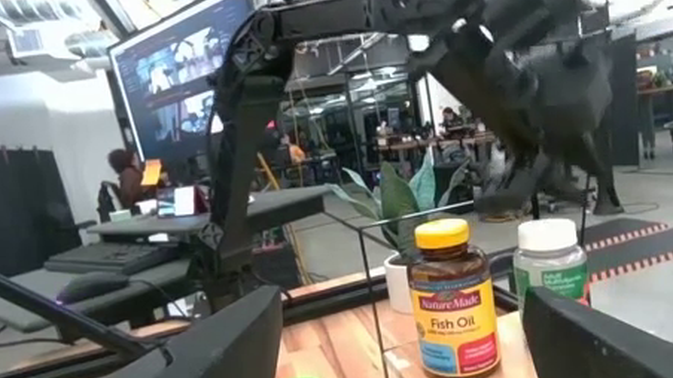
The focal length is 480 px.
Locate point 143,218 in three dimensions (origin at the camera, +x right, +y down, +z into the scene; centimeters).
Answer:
(-53.2, 8.3, 136.8)

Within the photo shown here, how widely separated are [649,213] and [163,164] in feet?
11.777

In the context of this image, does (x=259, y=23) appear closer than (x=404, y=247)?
Yes

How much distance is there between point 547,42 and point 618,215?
3889 millimetres

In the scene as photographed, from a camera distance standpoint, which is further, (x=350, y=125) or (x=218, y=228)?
(x=350, y=125)

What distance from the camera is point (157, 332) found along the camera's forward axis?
784mm

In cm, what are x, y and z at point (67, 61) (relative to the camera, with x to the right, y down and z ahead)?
(-237.2, -111.8, 449.0)

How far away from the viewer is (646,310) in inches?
87.03

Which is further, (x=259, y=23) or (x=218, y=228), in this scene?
(x=218, y=228)

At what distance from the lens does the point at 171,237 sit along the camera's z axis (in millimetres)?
1101

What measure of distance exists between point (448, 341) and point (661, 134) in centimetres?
509.7

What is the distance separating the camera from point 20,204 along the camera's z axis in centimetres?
419.2

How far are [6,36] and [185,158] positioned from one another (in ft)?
13.097

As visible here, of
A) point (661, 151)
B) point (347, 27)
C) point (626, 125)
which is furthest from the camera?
point (661, 151)

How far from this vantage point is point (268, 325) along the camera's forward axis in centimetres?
9.2

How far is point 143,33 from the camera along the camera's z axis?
1346mm

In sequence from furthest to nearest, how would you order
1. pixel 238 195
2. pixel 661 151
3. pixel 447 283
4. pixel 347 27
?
pixel 661 151 → pixel 238 195 → pixel 347 27 → pixel 447 283

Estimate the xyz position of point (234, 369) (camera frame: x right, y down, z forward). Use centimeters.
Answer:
(-1.6, 2.9, 7.5)

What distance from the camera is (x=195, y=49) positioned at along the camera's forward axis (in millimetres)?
1226

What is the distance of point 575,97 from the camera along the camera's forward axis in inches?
15.31

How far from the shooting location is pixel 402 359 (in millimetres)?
472

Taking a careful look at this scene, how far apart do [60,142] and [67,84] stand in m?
0.523

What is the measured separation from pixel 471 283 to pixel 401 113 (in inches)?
183.26
